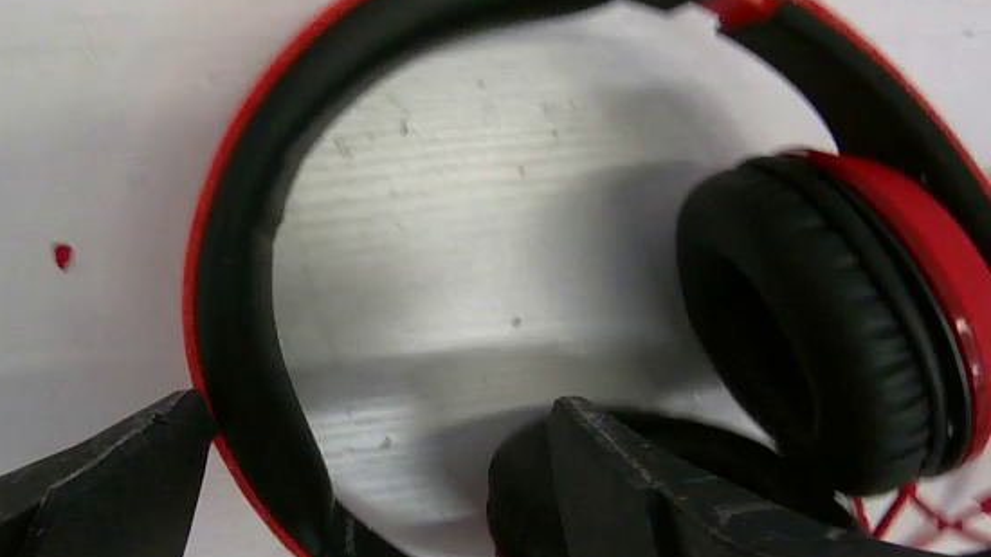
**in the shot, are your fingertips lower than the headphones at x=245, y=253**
Yes

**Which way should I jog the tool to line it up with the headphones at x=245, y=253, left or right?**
Left

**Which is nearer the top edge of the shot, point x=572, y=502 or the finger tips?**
The finger tips

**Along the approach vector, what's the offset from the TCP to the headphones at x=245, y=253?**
3.5 centimeters

